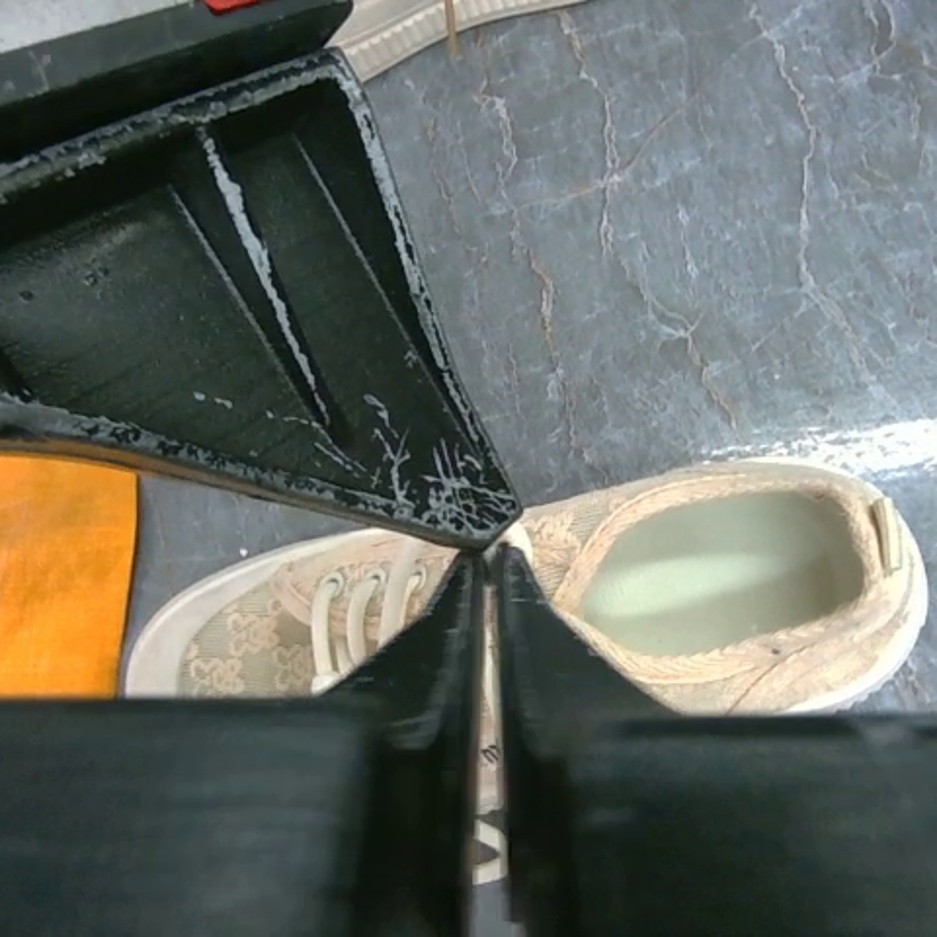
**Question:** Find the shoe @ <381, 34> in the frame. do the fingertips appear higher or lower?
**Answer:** lower

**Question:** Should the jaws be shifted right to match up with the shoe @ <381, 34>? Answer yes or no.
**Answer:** no

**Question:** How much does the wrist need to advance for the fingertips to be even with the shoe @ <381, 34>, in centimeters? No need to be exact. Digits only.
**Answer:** 26

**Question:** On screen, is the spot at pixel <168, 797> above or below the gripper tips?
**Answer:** below

